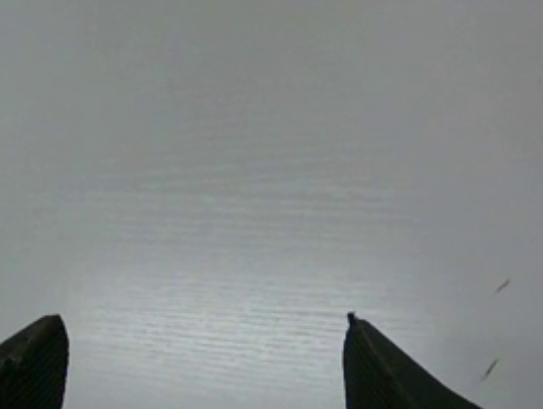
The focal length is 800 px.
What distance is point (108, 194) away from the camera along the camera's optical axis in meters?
0.422

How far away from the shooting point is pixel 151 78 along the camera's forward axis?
16.72 inches

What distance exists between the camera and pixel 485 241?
358mm

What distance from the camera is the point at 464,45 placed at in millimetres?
375

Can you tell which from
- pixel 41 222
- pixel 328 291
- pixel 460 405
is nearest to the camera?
pixel 460 405

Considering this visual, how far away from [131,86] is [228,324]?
13.9 centimetres

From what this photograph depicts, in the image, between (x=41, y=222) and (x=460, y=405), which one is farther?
(x=41, y=222)

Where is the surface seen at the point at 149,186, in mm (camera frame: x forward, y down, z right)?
(415, -9, -64)

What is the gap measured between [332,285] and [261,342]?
44 mm

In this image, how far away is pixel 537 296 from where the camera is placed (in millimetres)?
348

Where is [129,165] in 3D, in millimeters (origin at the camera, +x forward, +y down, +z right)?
(421, -20, -76)

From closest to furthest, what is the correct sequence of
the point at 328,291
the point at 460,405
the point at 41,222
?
the point at 460,405 → the point at 328,291 → the point at 41,222

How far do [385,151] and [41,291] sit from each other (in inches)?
7.76

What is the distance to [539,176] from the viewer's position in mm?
355

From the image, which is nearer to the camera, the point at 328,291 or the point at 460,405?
the point at 460,405

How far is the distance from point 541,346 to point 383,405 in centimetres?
25.7

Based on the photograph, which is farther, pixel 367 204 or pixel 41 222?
pixel 41 222

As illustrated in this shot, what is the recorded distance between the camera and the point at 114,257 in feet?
1.362

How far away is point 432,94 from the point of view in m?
0.376

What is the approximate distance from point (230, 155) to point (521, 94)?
0.460ft

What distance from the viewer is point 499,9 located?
0.373 metres

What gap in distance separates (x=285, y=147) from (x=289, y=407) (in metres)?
0.125

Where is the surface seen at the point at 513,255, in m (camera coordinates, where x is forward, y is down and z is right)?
(0.353, 0.022, 0.105)
